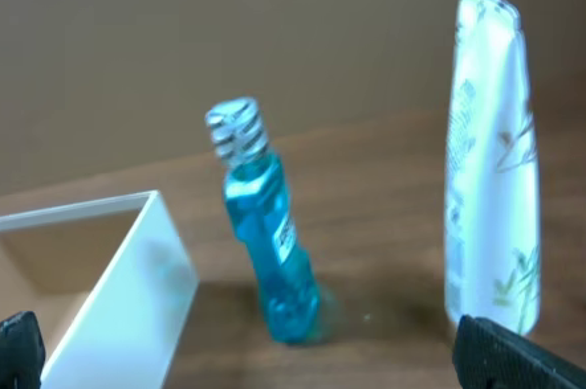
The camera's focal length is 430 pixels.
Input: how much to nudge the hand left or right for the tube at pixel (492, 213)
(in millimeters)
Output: Right 106 millimeters
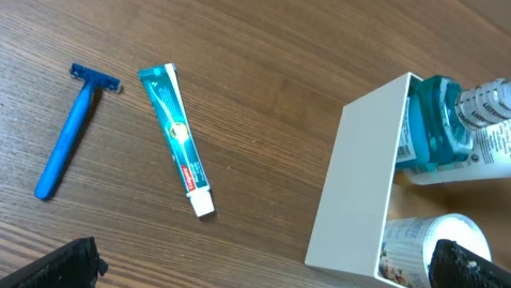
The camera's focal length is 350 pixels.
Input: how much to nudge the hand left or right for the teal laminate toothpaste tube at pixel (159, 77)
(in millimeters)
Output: Left 97 millimeters
